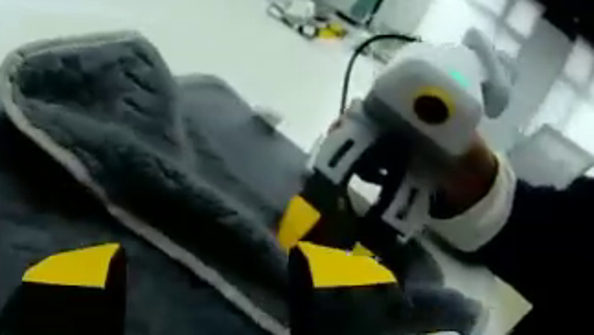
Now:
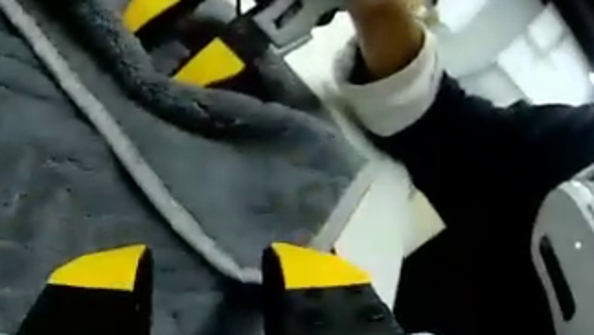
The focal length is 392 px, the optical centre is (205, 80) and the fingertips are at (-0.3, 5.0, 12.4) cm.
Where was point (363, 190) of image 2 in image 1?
[482, 328]
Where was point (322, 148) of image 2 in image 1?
[450, 311]
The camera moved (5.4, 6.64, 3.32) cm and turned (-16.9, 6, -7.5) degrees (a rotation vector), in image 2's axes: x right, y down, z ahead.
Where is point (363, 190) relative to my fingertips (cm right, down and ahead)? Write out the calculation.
Match in image 1: (482, 328)
Lens distortion: too large to triangulate
Depth by eye ~ 17.2 cm
Right of the camera ~ 7.6 cm
Down from the camera ~ 5.3 cm
Offset = (right, down, depth) - fingertips = (7.6, 5.3, 17.2) - (-0.3, 5.0, 12.4) = (7.9, 0.3, 4.8) cm
Between the fingers? no
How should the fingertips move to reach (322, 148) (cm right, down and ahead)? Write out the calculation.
Match in image 1: (450, 311)
Lens distortion: too large to triangulate
Depth by eye ~ 17.9 cm
Right of the camera ~ 5.6 cm
Down from the camera ~ 3.2 cm
Offset = (right, down, depth) - fingertips = (5.6, 3.2, 17.9) - (-0.3, 5.0, 12.4) = (5.9, -1.8, 5.5) cm
Between the fingers? no
